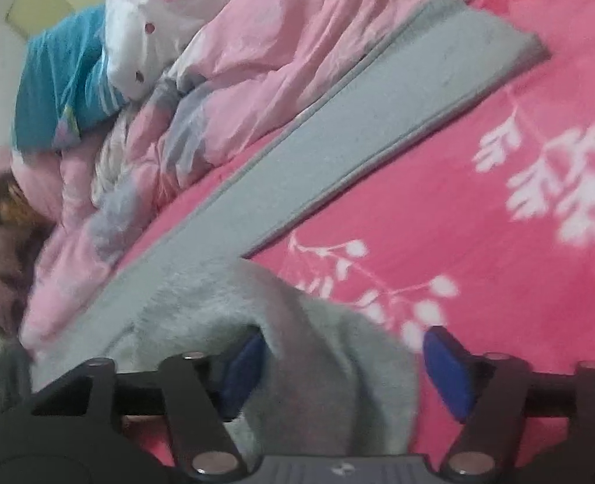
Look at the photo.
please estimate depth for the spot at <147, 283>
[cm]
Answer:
about 54.5 cm
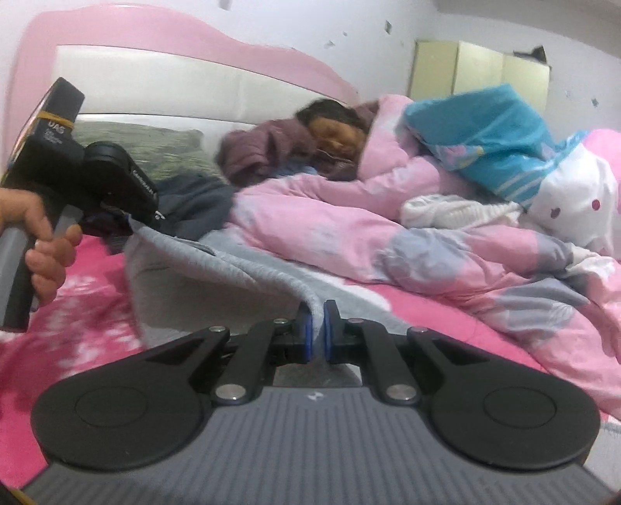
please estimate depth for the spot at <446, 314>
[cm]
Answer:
about 43.0 cm
